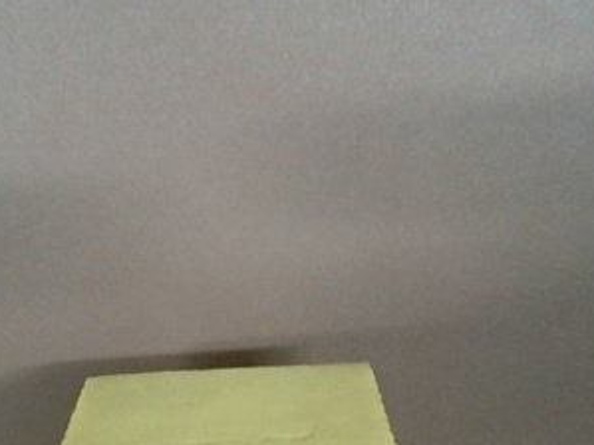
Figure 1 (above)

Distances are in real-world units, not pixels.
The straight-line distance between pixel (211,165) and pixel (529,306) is 95 millimetres.
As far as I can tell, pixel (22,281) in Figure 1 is 191 millimetres from the camera.
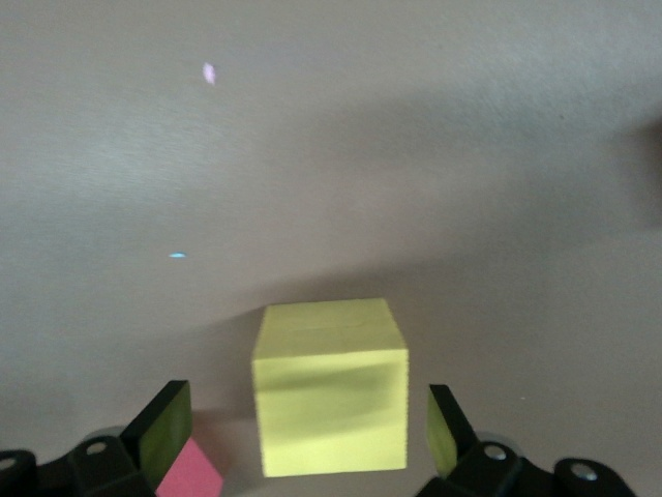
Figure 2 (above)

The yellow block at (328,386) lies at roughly 167 millimetres from the camera.
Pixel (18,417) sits 232 millimetres from the camera.
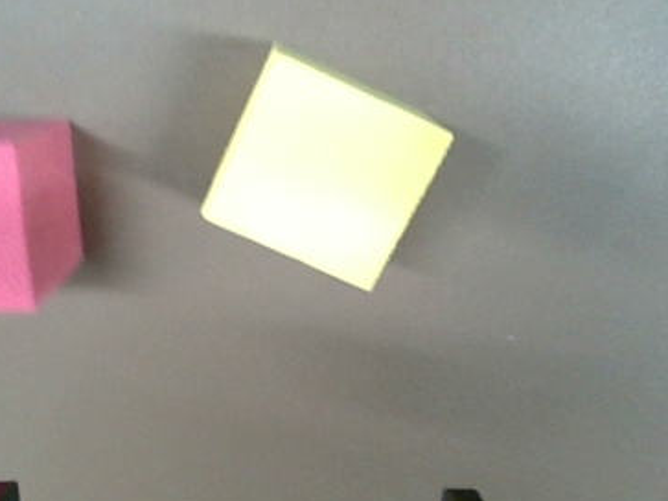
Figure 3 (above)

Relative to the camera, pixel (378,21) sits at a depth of 277 millimetres.
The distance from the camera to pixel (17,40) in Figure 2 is 183 millimetres.
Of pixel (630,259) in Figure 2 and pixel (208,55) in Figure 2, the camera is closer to pixel (208,55) in Figure 2.
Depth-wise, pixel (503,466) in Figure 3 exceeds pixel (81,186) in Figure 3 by 56 millimetres.
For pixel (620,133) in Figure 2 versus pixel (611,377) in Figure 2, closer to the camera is pixel (620,133) in Figure 2.
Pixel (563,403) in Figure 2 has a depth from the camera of 243 millimetres.
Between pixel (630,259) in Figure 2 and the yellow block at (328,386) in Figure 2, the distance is 184 millimetres.
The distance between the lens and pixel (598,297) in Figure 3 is 320 millimetres.
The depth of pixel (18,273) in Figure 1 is 191 millimetres.
